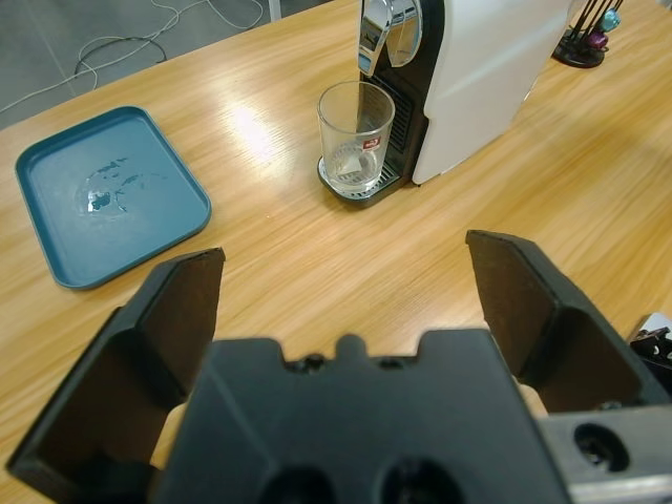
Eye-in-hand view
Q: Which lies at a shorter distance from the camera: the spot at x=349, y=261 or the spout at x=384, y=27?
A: the spout at x=384, y=27
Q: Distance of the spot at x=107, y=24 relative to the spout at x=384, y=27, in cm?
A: 248.6cm
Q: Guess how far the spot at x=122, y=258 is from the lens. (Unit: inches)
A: 13.0in
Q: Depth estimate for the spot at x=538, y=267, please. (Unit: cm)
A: 8.2cm
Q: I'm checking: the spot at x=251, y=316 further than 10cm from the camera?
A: yes
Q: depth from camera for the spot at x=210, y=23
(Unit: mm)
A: 1813mm
